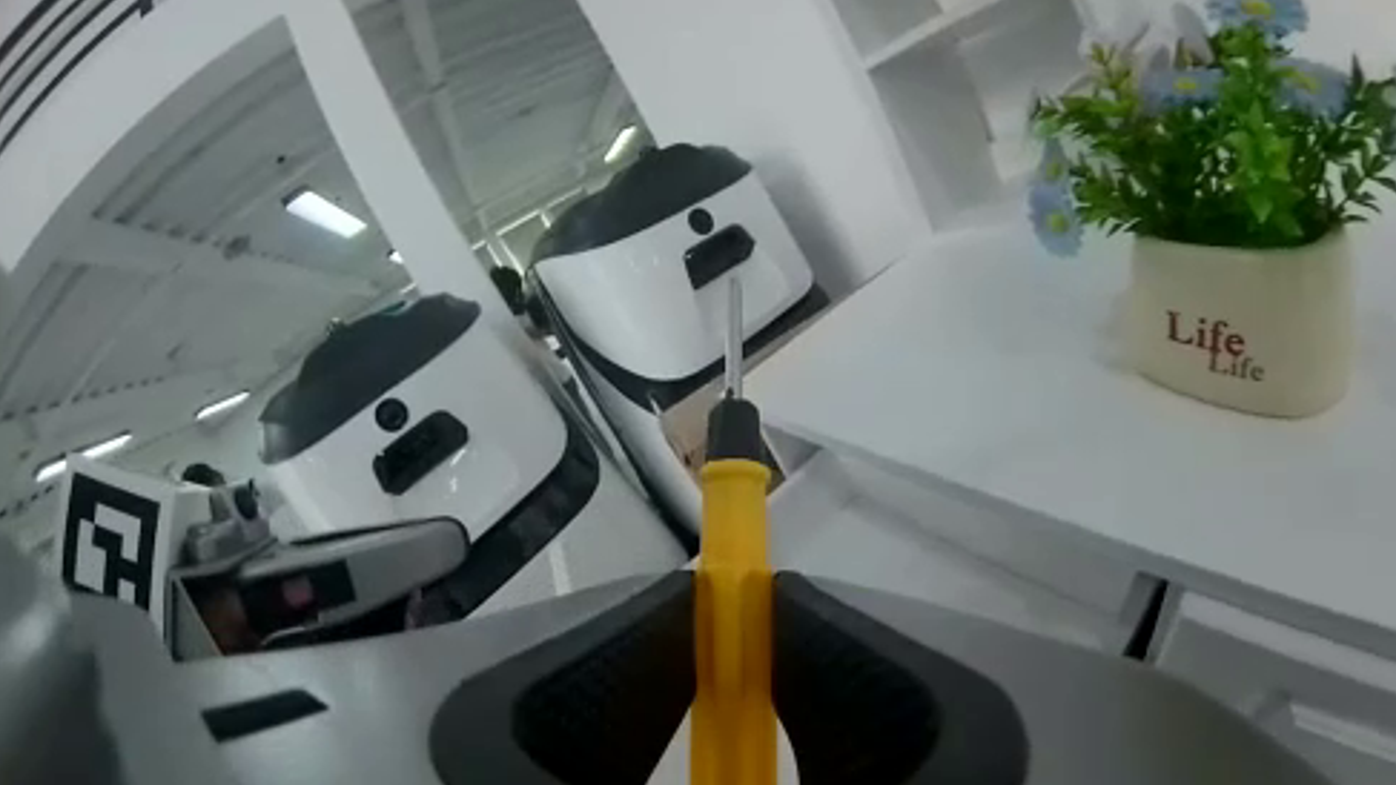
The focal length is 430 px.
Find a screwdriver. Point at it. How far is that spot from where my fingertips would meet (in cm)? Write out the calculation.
Where the fingertips would meet: at (712, 574), depth ≈ 10.7 cm
Screwdriver: at (732, 623), depth ≈ 9.8 cm
Ahead = object depth - fingertip depth = 9.8 - 10.7 = -0.9 cm
Right of the fingertips ≈ 0.5 cm
Down from the fingertips ≈ 0.9 cm
Total distance = √(ahead² + right² + down²) = √((-0.9)² + 0.5² + 0.9²) = 1.4 cm
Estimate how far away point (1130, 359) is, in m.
0.195
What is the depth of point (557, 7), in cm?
208.2
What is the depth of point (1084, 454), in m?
0.176
